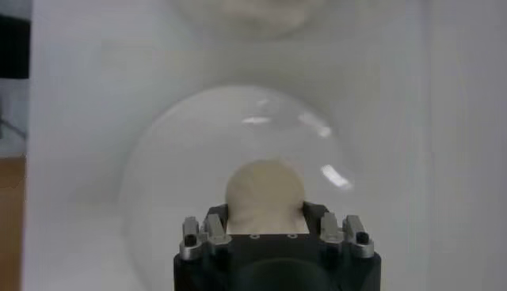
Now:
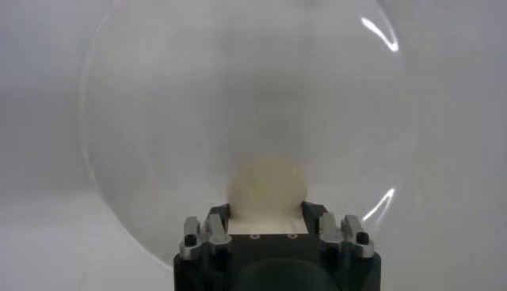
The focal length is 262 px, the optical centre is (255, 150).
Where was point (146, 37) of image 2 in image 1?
[168, 147]
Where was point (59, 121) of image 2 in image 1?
[101, 201]
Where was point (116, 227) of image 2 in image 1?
[132, 280]
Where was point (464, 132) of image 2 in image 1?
[396, 215]
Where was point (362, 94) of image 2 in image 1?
[317, 187]
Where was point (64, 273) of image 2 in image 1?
out of view
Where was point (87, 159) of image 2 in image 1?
[117, 229]
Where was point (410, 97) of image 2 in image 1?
[354, 189]
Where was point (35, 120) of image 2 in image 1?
[85, 201]
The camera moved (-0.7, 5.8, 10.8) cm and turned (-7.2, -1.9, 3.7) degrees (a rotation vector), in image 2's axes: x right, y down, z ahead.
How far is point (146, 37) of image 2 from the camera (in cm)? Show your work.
Same point in image 1: (168, 147)
Lens distortion: small
With the camera's turn undone = (168, 147) rotated by (7.2, 1.9, -3.7) degrees = (176, 119)
Parallax in y = 119 − 37 = 82 px
Pixels from centre = 119 − 150 = -31 px
Depth = (focal length × move down − pixels from centre × move ahead) ÷ parallax = (262 × 5.8 − (-31) × 10.8) ÷ 82 = (1519.6 − (-334.8)) ÷ 82 = 1854.4 ÷ 82 = 22.6 cm
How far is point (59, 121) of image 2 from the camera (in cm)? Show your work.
Same point in image 1: (101, 201)
Lens distortion: small
With the camera's turn undone = (101, 201) rotated by (7.2, 1.9, -3.7) degrees = (118, 176)
Parallax in x = 118 − 59 = 59 px
Pixels from centre = 118 − 255 = -137 px
Depth = (focal length × move right − pixels from centre × move ahead) ÷ parallax = (262 × (-0.7) − (-137) × 10.8) ÷ 59 = (-183.4 − (-1479.6)) ÷ 59 = 1296.2 ÷ 59 = 22.0 cm
